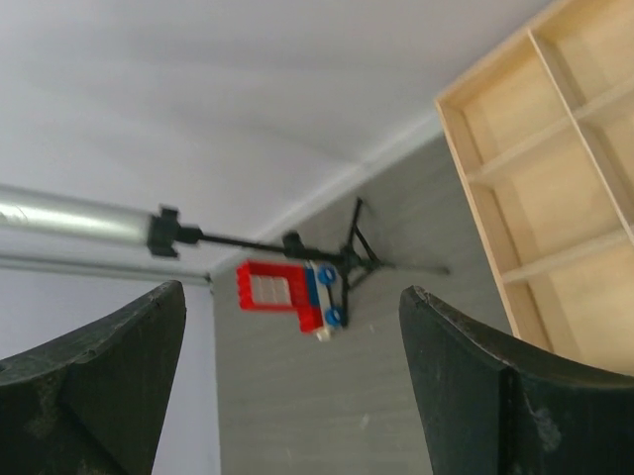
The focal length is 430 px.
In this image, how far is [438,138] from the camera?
1.800ft

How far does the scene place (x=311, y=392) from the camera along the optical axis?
663mm

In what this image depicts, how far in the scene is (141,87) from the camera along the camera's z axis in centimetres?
45.6

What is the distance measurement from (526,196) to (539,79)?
0.122m

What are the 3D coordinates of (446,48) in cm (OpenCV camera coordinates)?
(13.9, -20.4, 46.9)

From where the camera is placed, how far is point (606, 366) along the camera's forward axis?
0.369 m

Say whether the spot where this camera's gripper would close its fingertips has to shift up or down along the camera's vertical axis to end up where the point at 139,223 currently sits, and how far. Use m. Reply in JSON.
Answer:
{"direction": "up", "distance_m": 0.032}

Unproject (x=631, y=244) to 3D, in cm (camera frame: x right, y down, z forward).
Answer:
(26.5, 0.6, 36.9)

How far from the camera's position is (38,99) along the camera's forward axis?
0.453 meters

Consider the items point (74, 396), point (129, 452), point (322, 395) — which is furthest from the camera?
point (322, 395)

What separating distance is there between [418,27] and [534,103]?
0.142m

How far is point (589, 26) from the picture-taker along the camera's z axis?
1.366 ft

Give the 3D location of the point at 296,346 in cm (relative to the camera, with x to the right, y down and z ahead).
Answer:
(-3.4, 18.2, 70.9)

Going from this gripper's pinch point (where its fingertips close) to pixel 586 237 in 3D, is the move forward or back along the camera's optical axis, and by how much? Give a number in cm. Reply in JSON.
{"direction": "forward", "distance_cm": 24.2}

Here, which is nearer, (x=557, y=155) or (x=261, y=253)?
(x=557, y=155)

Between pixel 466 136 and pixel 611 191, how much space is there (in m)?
0.174

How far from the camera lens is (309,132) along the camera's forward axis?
1.852 feet

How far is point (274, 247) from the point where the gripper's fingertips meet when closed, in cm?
34.2

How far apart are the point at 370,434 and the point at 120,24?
54.9cm

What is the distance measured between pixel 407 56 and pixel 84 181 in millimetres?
464

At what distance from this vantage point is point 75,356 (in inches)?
3.24

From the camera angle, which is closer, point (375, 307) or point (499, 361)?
point (499, 361)

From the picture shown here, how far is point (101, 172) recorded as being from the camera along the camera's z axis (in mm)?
584

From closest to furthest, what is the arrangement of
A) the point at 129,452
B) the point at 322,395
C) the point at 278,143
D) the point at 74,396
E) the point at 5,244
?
1. the point at 74,396
2. the point at 129,452
3. the point at 278,143
4. the point at 322,395
5. the point at 5,244

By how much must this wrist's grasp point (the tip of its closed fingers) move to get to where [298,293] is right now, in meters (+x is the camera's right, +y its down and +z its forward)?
(-0.019, 0.063, 0.482)

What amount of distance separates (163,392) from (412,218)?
473 mm

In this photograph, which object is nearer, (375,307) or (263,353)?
(375,307)
